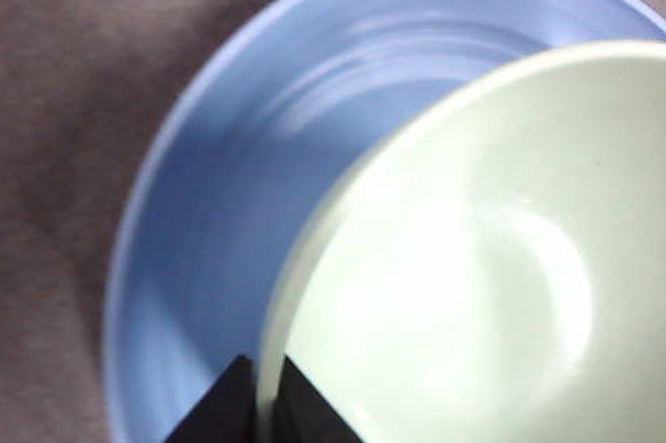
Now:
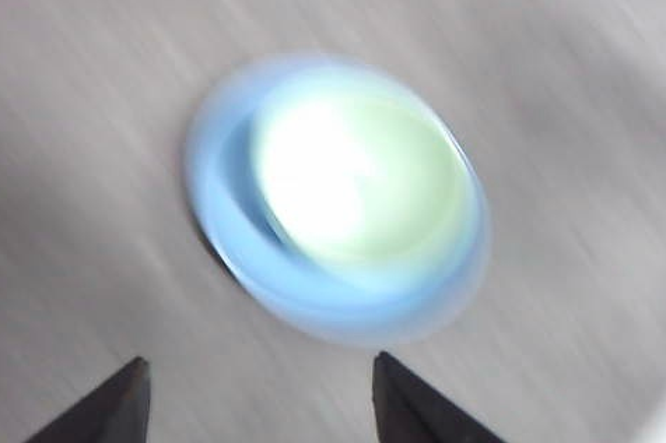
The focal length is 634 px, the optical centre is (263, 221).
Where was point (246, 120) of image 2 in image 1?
[252, 92]
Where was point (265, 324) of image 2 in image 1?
out of view
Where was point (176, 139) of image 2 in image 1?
[62, 121]
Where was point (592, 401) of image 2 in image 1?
out of view
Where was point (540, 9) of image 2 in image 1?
out of view
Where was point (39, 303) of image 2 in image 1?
out of view
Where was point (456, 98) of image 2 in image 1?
out of view
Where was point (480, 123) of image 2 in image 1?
out of view
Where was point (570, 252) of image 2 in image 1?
out of view
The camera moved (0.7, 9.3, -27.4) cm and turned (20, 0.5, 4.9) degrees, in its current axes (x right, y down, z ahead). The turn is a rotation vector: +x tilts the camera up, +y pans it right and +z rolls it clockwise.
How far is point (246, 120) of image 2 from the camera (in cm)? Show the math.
Match in image 1: (252, 92)
Lens distortion: small
Corrected for the turn = (252, 92) rotated by (-20, -0.5, -4.9) degrees = (245, 317)
Disparity in y = 317 - 120 = 197 px
Pixels from centre = 317 - 221 = 96 px
Depth = (focal length * move down - pixels from centre * move ahead) / disparity = (634 * 9.3 - 96 * (-27.4)) / 197 = (5896.2 - (-2630.4)) / 197 = 8526.6 / 197 = 43.3 cm
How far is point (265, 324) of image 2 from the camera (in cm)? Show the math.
Match in image 1: out of view, so can't triangulate
Depth by eye: about 39.7 cm
